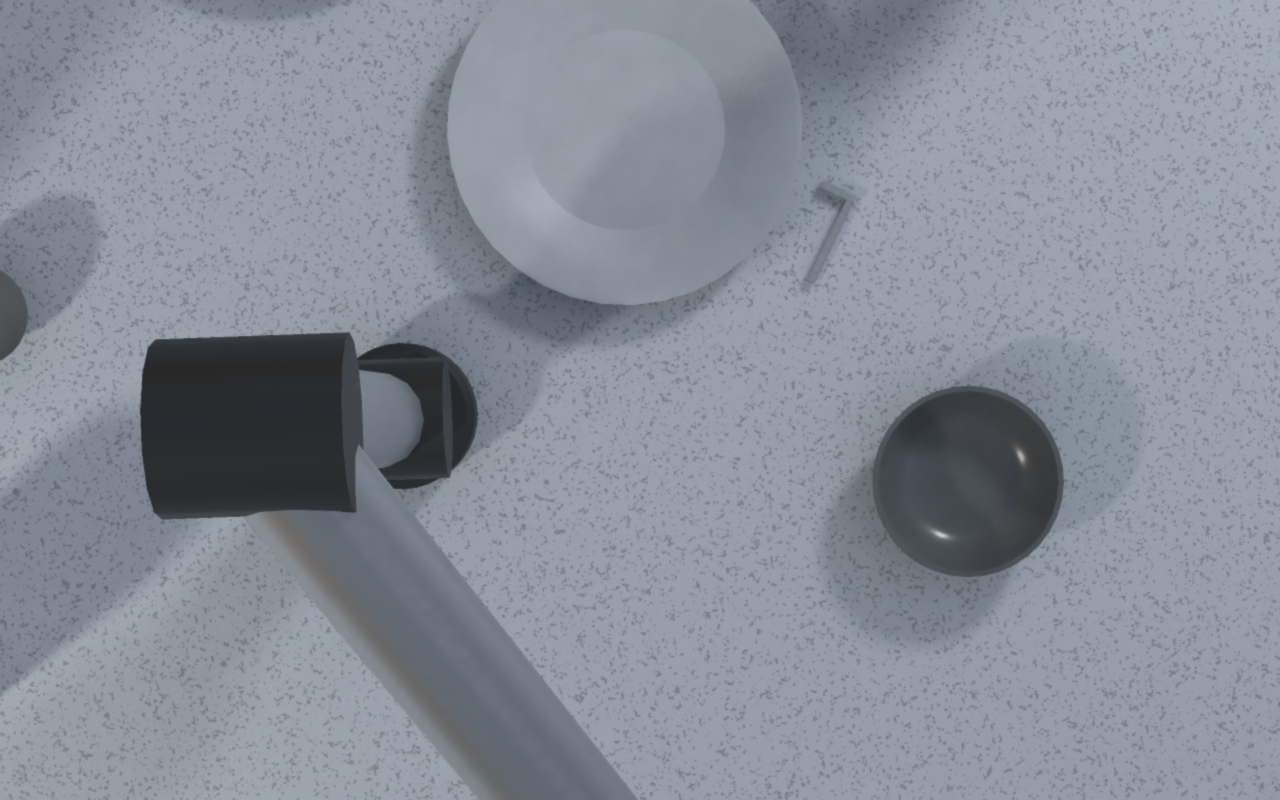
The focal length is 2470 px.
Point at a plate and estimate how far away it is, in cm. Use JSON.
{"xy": [624, 141], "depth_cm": 138.4}
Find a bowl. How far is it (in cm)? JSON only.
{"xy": [968, 481], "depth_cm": 138.6}
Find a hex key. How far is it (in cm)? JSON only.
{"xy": [833, 229], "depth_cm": 138.3}
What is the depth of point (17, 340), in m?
1.36
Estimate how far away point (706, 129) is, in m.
1.38
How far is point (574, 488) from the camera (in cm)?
139.0
